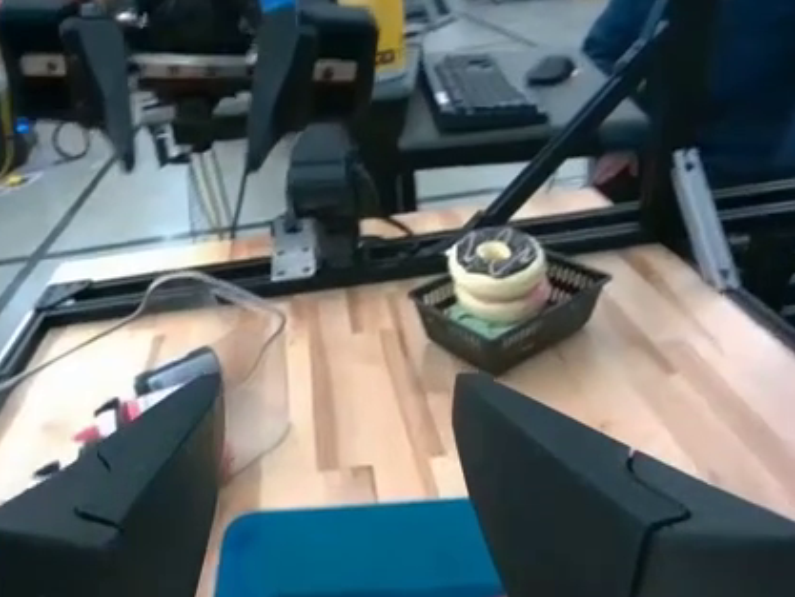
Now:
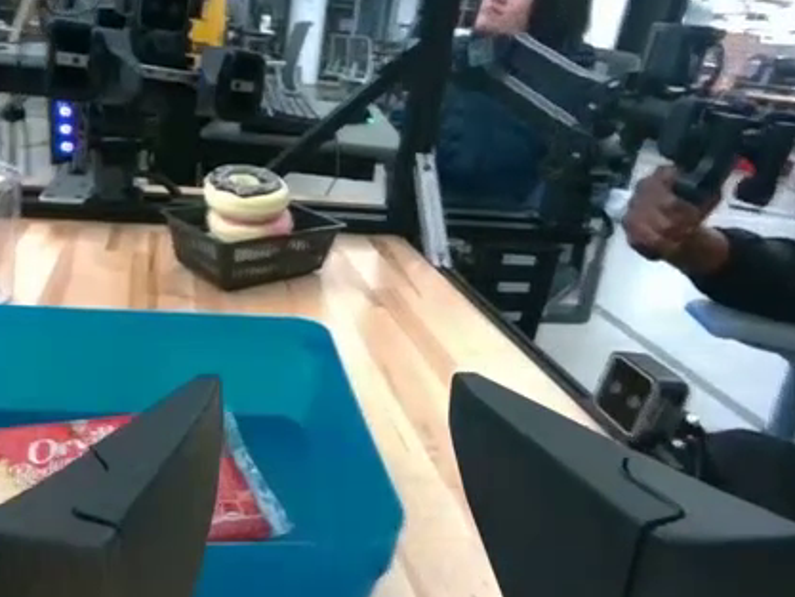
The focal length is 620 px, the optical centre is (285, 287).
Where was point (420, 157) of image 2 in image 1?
[679, 156]
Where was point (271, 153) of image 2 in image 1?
[478, 152]
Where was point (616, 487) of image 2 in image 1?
on the gripper
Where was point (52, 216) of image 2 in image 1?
[286, 292]
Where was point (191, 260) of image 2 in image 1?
[448, 342]
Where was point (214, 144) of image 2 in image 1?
[415, 154]
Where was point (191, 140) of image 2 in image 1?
[389, 155]
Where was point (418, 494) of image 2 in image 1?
out of view
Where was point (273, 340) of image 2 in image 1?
hidden
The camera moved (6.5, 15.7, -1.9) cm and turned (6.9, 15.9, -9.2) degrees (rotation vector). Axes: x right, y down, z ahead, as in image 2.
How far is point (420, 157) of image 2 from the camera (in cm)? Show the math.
Same point in image 1: (679, 156)
Lens distortion: small
Corrected for the turn = (679, 156) rotated by (-6.9, -15.9, 9.2) degrees = (474, 287)
Shift in y = 287 - 157 = 130 px
Pixels from centre = 287 - 287 = 0 px
Depth = (focal length × move down - pixels from centre × move ahead) / shift = (620 × 15.7 - 0 × (-1.9)) / 130 = (9734 - 0) / 130 = 9734 / 130 = 74.9 cm
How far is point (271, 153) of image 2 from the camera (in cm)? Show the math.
Same point in image 1: (478, 152)
Lens distortion: small
Corrected for the turn = (478, 152) rotated by (-6.9, -15.9, 9.2) degrees = (311, 250)
Shift in y = 250 - 153 = 97 px
Pixels from centre = 250 - 287 = -37 px
Depth = (focal length × move down - pixels from centre × move ahead) / shift = (620 × 15.7 - (-37) × (-1.9)) / 97 = (9734 - 70.3) / 97 = 9663.7 / 97 = 99.6 cm
